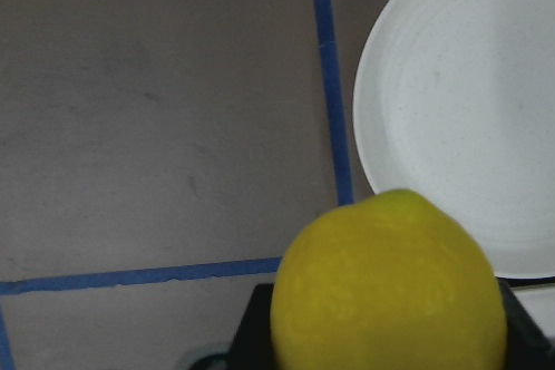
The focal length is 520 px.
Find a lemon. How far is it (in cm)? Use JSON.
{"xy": [387, 300], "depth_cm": 12.4}
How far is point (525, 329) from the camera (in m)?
0.12
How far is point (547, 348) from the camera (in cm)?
11.6
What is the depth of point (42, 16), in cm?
30.3
